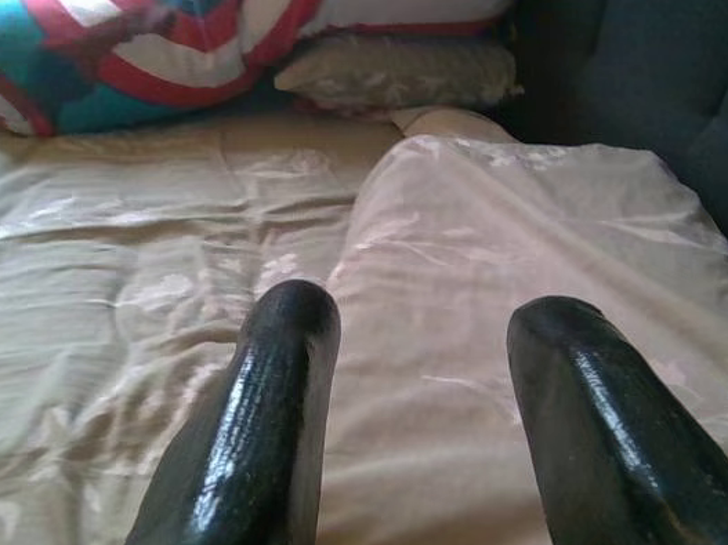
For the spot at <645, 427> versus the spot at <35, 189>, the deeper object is the spot at <35, 189>.
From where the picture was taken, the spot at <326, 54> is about 87.8 centimetres away.
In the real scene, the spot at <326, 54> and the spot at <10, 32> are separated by 44.4 centimetres, point to point.
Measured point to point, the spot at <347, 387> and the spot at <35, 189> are 62.7 centimetres apart.
